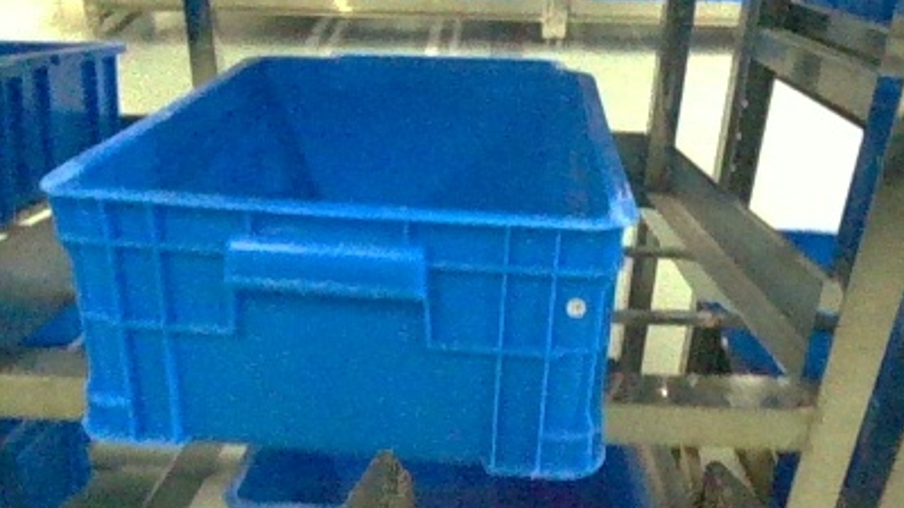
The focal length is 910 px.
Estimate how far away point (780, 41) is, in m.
1.081
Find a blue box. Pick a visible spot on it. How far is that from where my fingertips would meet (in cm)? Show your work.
Where the fingertips would meet: at (541, 493), depth ≈ 10.1 cm
Blue box: at (337, 254), depth ≈ 47.0 cm
Ahead = object depth - fingertip depth = 47.0 - 10.1 = 36.9 cm
Right of the fingertips ≈ -7.2 cm
Down from the fingertips ≈ -4.1 cm
Distance = √(ahead² + right² + down²) = √(36.9² + (-7.2)² + (-4.1)²) = 37.8 cm
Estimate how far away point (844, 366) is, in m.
0.616
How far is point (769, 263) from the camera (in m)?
0.871
